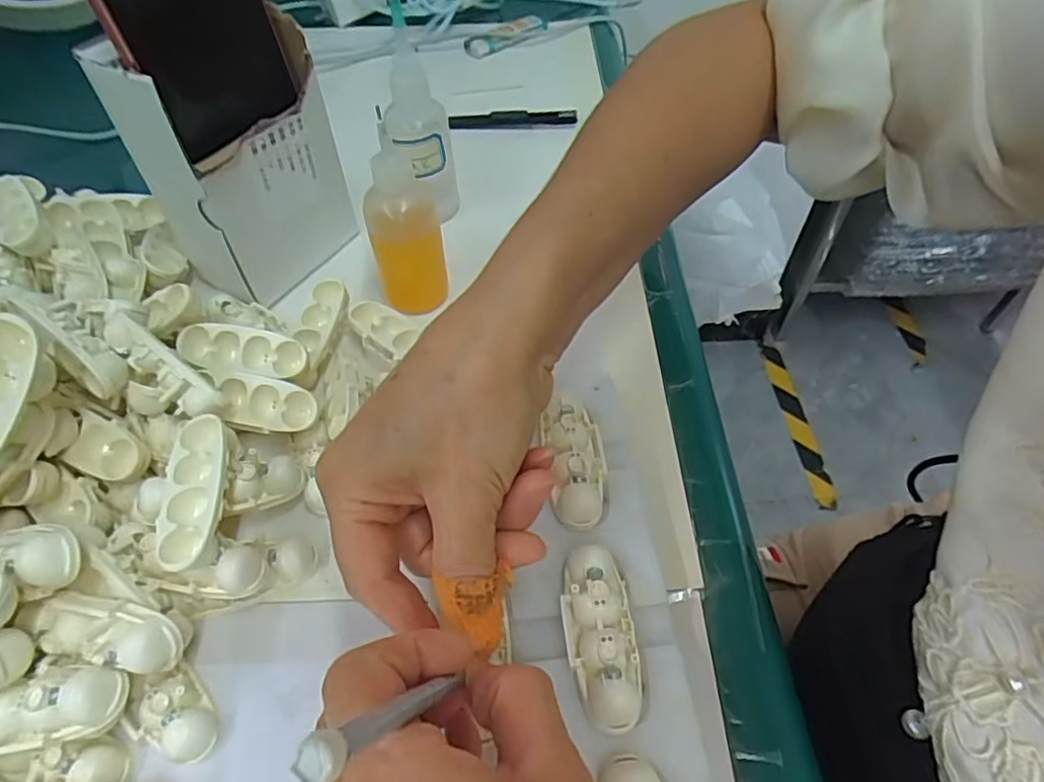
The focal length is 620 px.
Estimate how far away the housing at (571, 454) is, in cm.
26.5
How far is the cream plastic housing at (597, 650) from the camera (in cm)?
22.2
